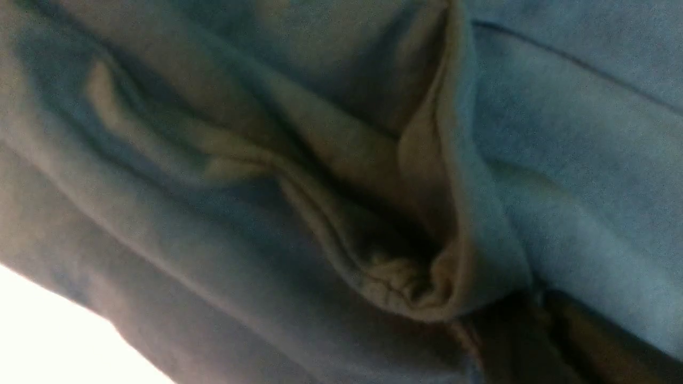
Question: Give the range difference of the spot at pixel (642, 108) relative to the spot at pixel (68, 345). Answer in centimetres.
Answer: roughly -2.5 cm

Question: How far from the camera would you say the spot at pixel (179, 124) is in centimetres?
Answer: roughly 12.3 cm

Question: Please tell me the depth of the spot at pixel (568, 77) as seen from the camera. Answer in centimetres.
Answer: roughly 12.0 cm

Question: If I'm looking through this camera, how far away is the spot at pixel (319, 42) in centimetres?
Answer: roughly 11.9 cm

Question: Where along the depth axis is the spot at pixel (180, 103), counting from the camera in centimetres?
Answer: roughly 12.4 cm

